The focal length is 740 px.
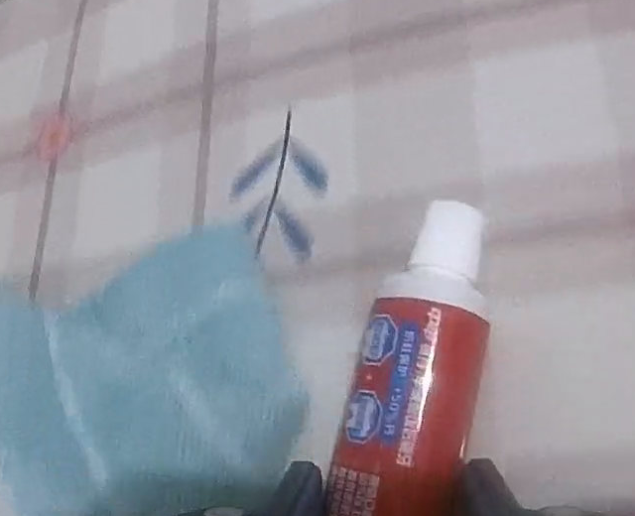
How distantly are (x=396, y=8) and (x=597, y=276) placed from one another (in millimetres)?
114

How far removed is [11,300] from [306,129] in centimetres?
10.5

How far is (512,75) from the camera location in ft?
0.683

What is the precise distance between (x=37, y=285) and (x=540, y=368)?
0.181 metres

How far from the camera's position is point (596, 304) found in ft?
0.573

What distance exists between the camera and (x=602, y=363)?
0.168 m

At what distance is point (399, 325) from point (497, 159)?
65 millimetres

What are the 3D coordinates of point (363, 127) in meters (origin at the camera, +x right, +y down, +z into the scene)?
(0.014, -0.040, 0.225)

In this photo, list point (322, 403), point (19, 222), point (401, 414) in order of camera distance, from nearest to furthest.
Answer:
point (401, 414) < point (322, 403) < point (19, 222)

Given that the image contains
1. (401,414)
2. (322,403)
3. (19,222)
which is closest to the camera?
(401,414)

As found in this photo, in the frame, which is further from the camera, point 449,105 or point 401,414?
point 449,105

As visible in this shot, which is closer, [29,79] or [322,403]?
[322,403]

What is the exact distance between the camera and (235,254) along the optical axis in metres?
0.217

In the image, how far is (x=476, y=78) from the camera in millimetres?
213

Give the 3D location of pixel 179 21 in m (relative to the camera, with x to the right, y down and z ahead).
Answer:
(-0.056, -0.095, 0.283)

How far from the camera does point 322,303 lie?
0.682ft

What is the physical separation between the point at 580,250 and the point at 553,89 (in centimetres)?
5.0

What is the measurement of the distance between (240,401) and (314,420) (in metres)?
0.021

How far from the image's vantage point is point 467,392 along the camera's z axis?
16.2 cm

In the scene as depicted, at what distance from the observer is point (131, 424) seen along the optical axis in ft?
0.594

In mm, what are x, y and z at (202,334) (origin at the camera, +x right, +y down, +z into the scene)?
(-31, 21, 200)

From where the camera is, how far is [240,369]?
193 mm

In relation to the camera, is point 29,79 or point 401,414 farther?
point 29,79
